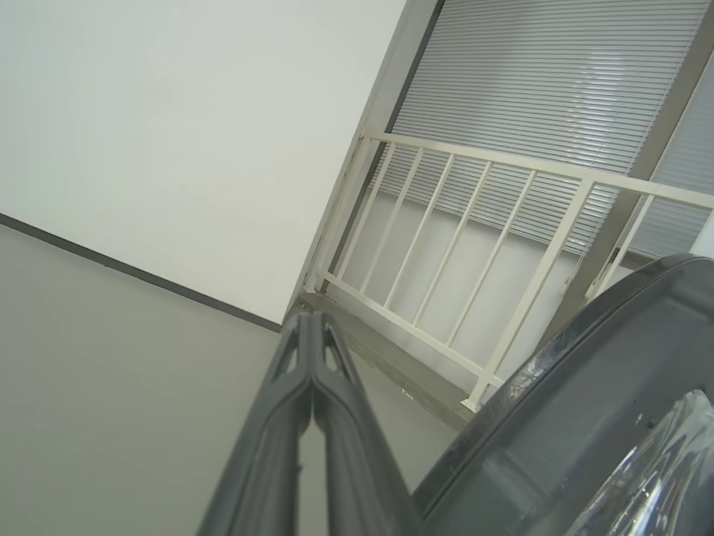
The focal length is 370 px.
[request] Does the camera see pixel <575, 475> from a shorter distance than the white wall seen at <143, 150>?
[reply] yes
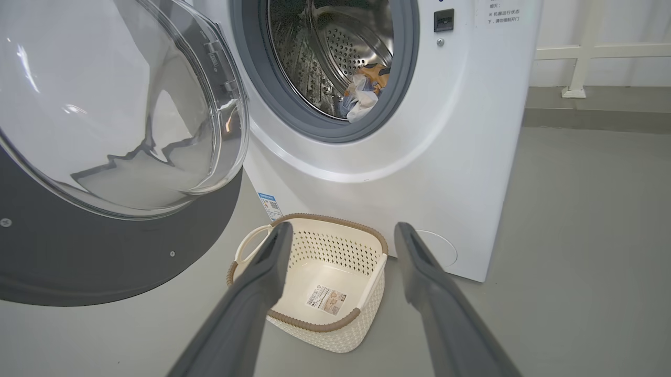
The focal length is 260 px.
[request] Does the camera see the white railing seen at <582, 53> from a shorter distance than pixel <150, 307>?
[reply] no
